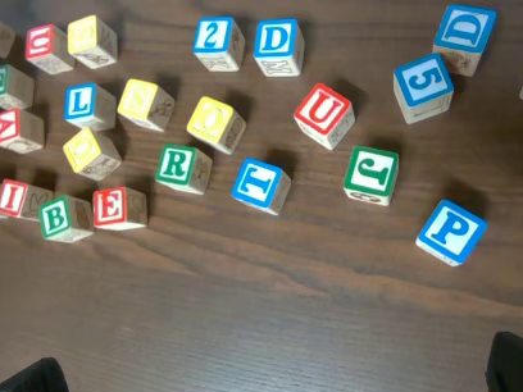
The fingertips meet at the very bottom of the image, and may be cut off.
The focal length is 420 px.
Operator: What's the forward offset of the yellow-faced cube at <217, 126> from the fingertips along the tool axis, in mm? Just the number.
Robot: 241
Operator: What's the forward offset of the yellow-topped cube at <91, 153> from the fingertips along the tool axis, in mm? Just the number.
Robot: 263
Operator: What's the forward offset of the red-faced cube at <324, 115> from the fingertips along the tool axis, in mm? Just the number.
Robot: 220
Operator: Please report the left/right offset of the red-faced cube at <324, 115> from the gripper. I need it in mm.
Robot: 41 right
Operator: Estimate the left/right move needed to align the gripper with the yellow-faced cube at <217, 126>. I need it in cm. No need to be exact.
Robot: 4 left
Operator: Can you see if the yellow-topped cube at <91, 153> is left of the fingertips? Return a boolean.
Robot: True
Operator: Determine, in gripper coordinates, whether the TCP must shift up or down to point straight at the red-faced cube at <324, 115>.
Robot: up
